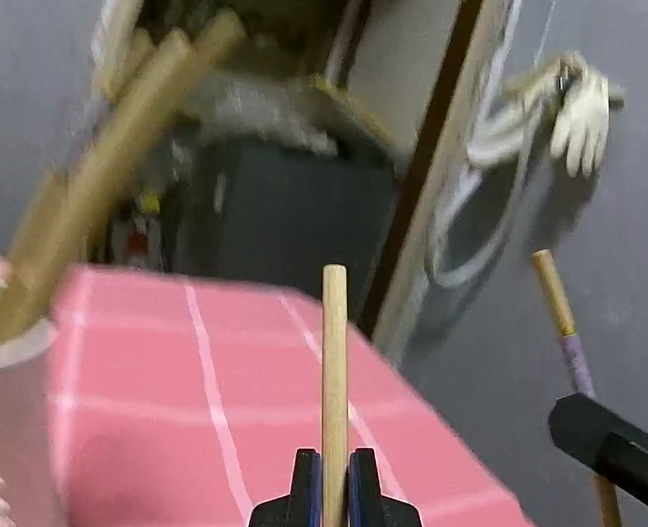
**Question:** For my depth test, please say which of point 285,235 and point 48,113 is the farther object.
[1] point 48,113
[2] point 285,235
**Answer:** 2

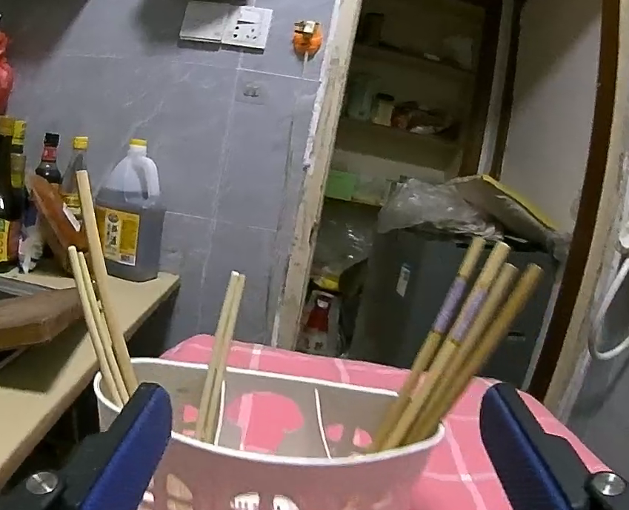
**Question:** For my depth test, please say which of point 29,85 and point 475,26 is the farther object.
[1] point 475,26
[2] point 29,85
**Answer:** 1

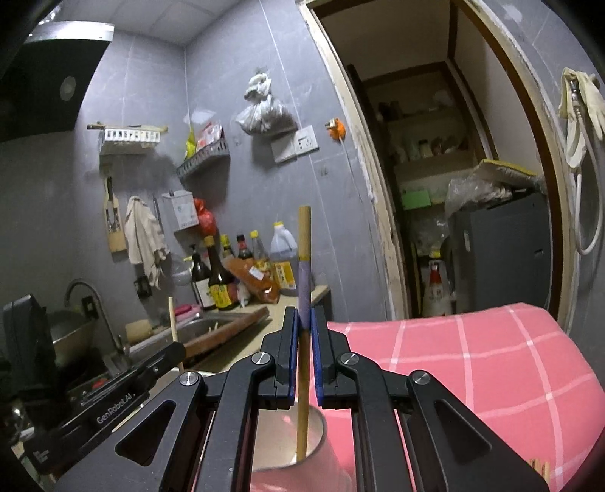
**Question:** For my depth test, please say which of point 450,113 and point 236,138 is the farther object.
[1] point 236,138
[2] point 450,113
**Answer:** 2

